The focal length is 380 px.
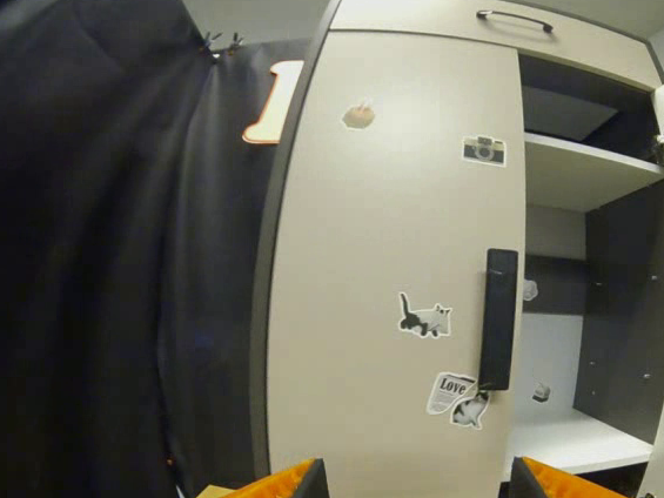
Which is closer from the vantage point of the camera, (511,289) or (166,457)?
(511,289)

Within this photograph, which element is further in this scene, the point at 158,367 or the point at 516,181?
the point at 158,367

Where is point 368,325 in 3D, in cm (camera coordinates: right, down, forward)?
(3.3, 8.1, 34.0)

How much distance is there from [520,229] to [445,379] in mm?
183

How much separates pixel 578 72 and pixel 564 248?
38.7 centimetres

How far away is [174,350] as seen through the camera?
81.5 cm

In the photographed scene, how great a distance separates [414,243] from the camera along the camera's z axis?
34.8 centimetres

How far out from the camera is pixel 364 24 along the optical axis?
16.68 inches

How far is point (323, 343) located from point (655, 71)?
0.65m

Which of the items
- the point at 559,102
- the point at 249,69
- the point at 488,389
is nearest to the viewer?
the point at 488,389

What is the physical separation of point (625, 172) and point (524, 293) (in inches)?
12.56

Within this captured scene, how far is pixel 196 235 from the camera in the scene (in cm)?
84.4

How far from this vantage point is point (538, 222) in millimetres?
630

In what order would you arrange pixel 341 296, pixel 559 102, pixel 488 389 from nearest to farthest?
pixel 488 389 < pixel 341 296 < pixel 559 102

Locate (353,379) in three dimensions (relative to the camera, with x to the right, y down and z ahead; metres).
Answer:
(0.016, 0.139, 0.333)

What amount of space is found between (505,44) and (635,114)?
0.26 metres

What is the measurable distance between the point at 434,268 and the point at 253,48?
3.222ft

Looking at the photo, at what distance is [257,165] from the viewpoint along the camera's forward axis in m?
0.85

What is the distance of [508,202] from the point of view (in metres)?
0.34

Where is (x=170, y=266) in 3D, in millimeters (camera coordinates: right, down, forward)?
(-386, 33, 840)

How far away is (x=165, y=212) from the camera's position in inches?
33.14

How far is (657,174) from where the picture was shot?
0.36 metres

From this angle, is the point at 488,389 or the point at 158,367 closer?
the point at 488,389
